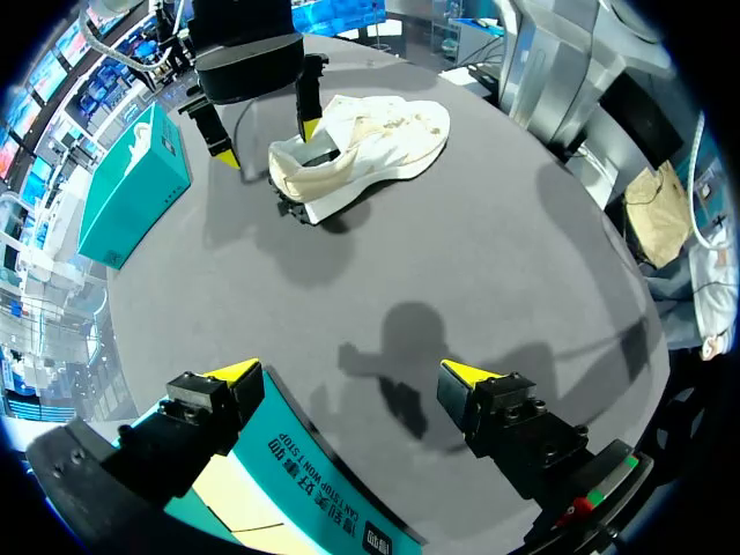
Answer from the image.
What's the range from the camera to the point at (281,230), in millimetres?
335

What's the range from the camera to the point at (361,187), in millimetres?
322

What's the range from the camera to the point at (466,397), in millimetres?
76

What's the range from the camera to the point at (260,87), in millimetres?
96

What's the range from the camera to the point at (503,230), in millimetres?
297

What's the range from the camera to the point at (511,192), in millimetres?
311

